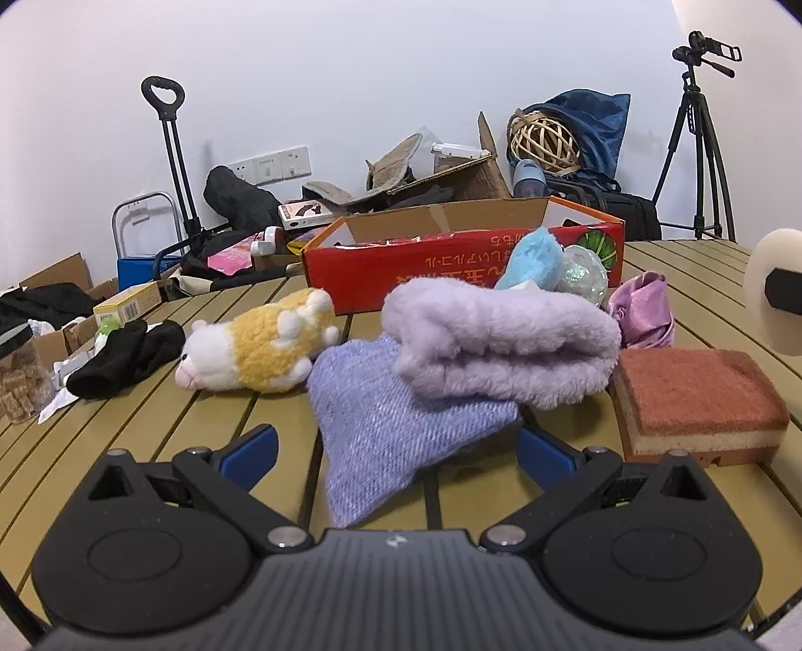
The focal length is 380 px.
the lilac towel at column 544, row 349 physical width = 0.042 m
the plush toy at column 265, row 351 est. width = 0.057 m
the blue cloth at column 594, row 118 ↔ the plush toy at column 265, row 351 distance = 1.010 m
